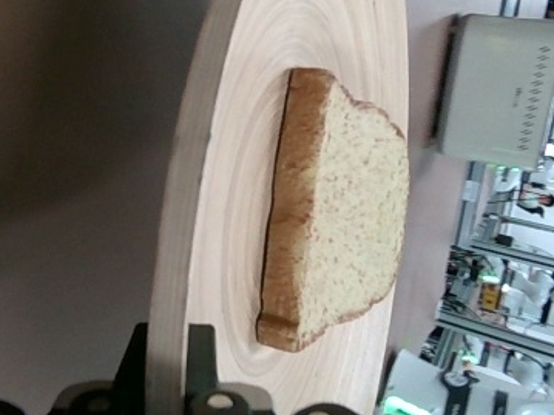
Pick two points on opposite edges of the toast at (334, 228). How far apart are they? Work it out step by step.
True size ≈ 10.4 cm
Endpoints: (320, 338), (352, 99)
Size in the image = √((352 - 320)² + (338 - 99)²) = 241 px
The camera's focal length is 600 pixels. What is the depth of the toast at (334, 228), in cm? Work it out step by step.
Distance = focal length · true size / size in the image = 600 · 10.4 / 241 = 25.9 cm
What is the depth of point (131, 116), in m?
0.28
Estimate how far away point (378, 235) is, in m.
0.31
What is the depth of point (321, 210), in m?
0.24
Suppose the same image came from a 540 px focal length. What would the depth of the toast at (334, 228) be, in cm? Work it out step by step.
Distance = focal length · true size / size in the image = 540 · 10.4 / 241 = 23.3 cm
